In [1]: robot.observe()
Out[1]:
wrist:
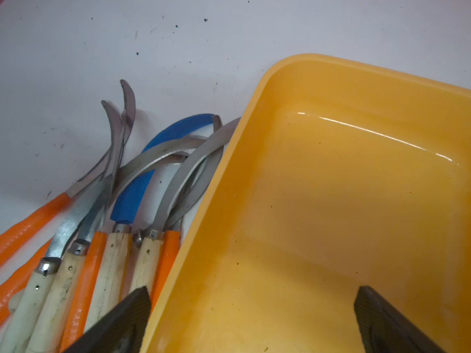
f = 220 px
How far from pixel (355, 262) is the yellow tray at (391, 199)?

75 mm

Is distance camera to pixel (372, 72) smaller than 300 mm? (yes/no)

Yes

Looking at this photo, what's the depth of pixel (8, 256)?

272 mm

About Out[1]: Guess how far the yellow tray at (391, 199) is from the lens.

217 mm

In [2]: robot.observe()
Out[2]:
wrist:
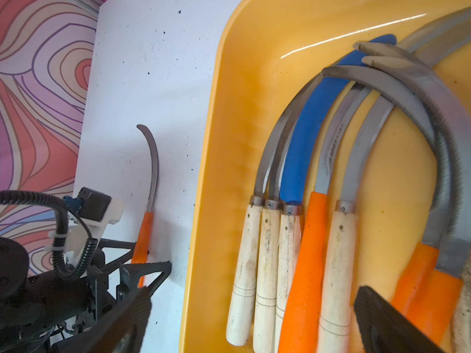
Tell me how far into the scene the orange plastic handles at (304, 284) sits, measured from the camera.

177 mm

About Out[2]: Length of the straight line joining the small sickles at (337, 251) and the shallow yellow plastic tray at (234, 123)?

148 mm

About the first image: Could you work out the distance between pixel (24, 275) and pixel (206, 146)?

239 mm

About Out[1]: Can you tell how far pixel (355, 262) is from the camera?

203 mm

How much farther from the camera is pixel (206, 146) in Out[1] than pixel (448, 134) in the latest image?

145 mm

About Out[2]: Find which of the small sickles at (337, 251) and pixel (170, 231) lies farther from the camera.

Pixel (170, 231)

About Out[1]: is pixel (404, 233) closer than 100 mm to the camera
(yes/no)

No

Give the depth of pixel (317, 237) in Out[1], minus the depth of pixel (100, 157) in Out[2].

-334 mm

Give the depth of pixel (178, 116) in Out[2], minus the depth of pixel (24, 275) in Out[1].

109 mm

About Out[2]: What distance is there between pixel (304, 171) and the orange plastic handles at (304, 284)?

94 mm

